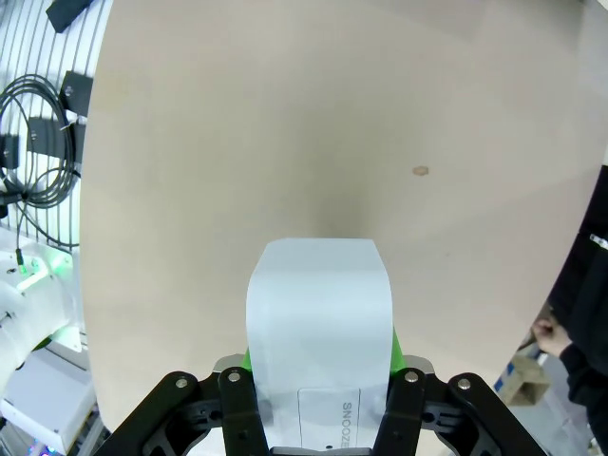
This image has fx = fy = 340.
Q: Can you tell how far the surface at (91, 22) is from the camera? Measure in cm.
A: Roughly 39.2 cm
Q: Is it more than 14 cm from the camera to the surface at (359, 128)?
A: Yes
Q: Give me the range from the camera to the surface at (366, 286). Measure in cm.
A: Roughly 10.1 cm
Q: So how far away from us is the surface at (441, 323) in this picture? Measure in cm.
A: Roughly 39.0 cm
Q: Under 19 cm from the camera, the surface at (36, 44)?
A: No
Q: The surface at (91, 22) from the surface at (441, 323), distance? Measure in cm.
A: Roughly 67.0 cm
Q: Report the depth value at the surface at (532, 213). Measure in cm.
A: Roughly 33.8 cm
